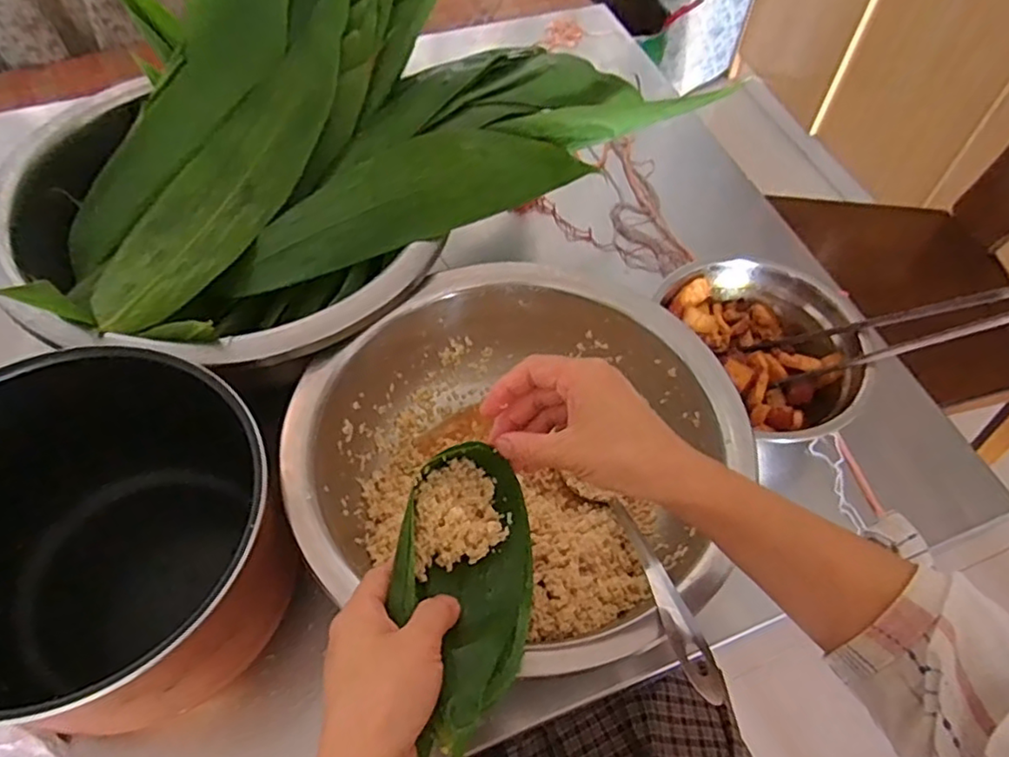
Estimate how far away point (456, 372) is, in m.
0.450
